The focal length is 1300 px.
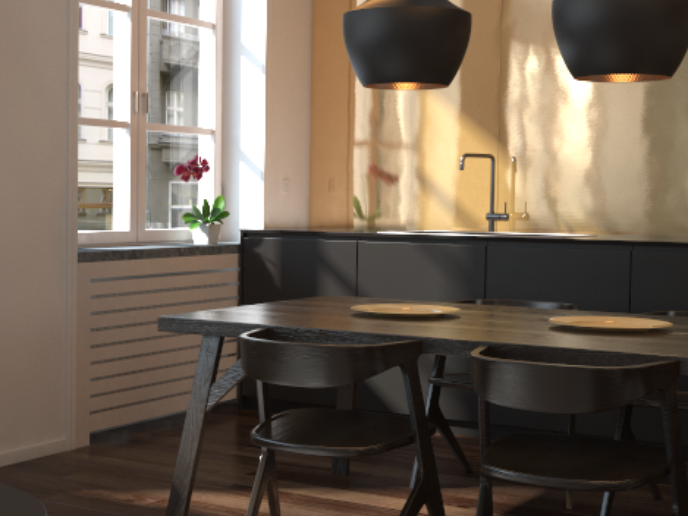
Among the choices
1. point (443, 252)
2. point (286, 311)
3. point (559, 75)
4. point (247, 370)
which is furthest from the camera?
point (559, 75)

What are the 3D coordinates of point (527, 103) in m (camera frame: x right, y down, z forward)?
(0.88, -0.74, 6.31)

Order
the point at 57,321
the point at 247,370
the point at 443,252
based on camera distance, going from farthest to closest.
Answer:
the point at 443,252
the point at 57,321
the point at 247,370

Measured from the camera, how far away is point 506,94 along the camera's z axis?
20.9ft

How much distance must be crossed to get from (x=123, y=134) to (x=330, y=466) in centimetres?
1171

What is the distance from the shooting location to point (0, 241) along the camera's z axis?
191 inches

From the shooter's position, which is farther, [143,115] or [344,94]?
[344,94]

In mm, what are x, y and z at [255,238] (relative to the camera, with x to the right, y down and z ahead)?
(-426, -95, 6243)

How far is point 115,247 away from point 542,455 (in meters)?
2.88

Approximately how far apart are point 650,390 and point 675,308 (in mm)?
2259

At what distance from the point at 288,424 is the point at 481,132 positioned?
119 inches

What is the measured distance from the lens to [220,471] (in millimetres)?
4931

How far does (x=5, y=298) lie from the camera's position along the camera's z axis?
489 cm

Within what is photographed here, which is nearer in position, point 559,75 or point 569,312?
point 569,312

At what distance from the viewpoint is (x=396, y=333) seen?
11.9ft

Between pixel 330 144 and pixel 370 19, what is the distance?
2.83 meters

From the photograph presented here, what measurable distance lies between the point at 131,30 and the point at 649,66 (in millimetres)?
2885

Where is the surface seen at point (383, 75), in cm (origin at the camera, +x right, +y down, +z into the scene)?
(12, -57, 406)

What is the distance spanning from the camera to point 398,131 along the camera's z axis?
21.8 ft

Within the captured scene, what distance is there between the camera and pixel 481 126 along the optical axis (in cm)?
643

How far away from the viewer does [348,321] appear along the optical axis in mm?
3929

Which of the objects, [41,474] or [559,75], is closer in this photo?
[41,474]

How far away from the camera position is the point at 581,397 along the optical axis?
307 cm
